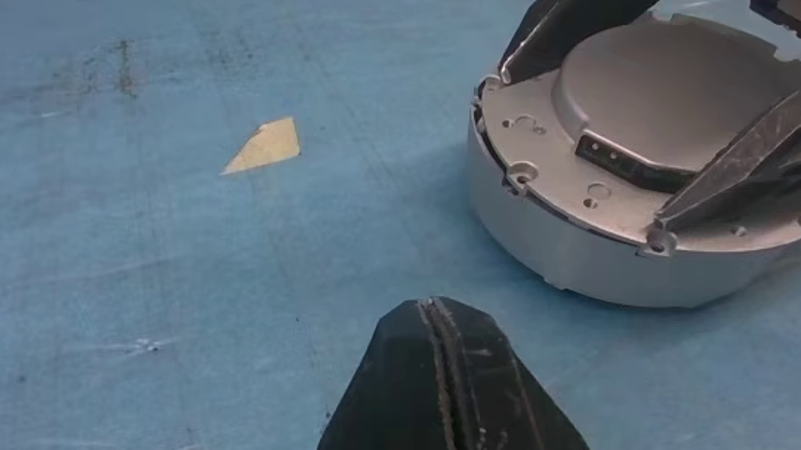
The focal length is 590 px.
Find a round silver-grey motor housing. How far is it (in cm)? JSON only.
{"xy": [584, 147], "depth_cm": 14.7}
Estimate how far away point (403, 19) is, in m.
0.280
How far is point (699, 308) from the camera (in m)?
0.156
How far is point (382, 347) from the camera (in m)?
0.082
